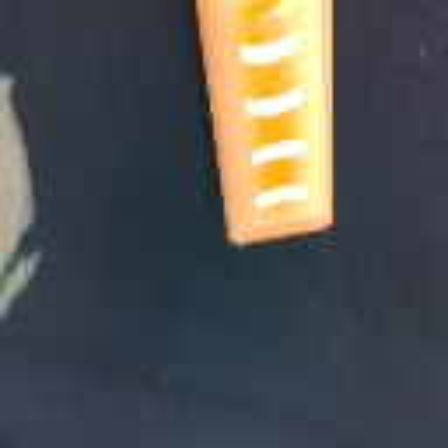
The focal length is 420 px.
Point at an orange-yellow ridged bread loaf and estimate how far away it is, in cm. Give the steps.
Position in the image: (271, 64)
Endpoints: (215, 122), (330, 122)
Size in the image = 330 - 215 = 115 px
True size ≈ 4.1 cm
Distance from the camera = focal length · true size / size in the image = 420 · 4.1 / 115 = 15.0 cm
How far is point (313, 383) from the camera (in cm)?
23.1
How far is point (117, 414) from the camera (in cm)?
24.2
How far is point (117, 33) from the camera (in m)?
0.161
